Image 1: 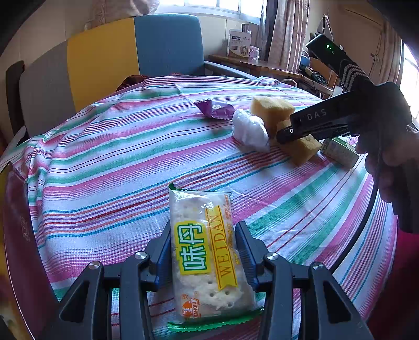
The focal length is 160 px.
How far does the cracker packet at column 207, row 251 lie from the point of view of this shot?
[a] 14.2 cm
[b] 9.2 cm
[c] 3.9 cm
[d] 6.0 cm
b

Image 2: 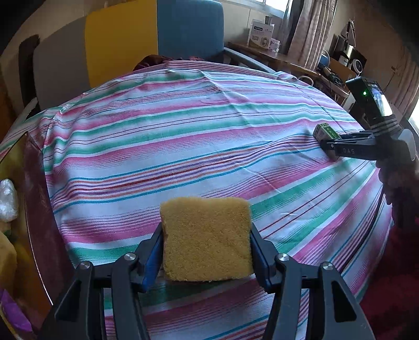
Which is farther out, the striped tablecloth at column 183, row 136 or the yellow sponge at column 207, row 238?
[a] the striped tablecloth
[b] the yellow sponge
a

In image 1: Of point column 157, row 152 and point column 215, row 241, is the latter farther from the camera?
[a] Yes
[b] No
b

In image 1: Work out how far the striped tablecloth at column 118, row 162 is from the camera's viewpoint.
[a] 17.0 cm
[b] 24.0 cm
a

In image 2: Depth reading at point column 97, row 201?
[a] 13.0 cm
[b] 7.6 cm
a

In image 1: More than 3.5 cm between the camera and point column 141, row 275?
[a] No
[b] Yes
b

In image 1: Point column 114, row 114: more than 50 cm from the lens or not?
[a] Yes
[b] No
b

